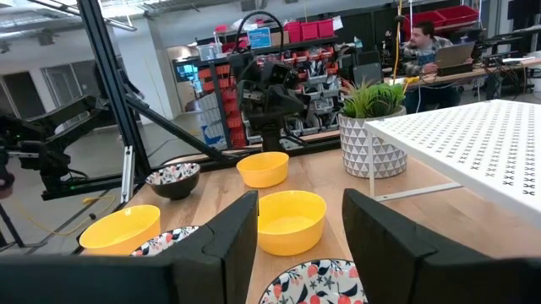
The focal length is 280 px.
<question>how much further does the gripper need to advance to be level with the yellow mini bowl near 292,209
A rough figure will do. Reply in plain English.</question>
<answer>Depth-wise, along the approach, the yellow mini bowl near 292,209 lies in front of the fingers by 29cm.</answer>
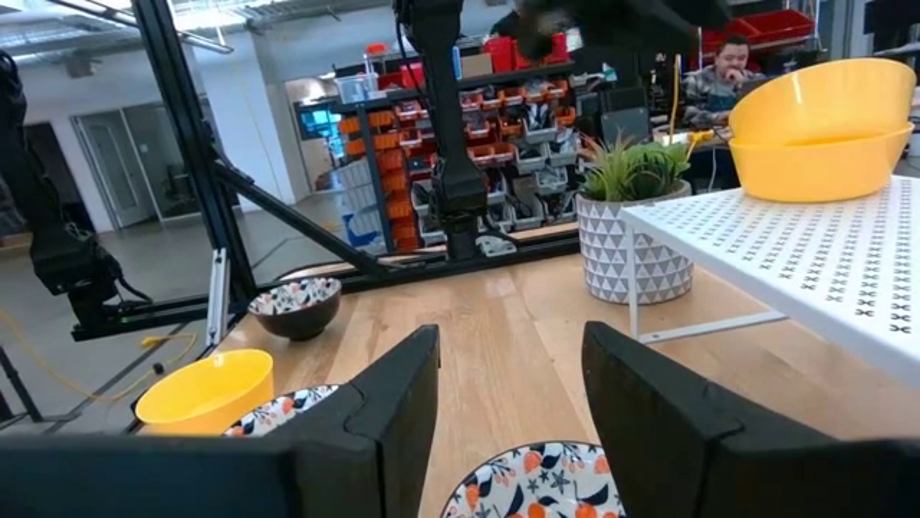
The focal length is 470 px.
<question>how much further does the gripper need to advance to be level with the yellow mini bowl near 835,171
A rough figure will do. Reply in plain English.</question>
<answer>Depth-wise, along the approach, the yellow mini bowl near 835,171 lies in front of the fingers by 24cm.</answer>
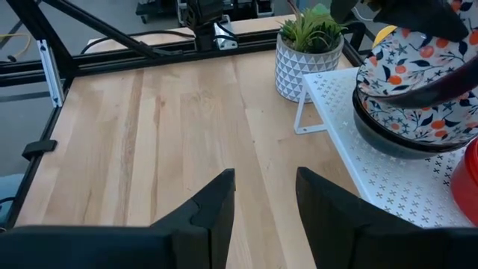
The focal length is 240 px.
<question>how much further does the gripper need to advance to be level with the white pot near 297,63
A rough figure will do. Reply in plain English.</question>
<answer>Depth-wise, along the approach, the white pot near 297,63 lies in front of the fingers by 39cm.</answer>
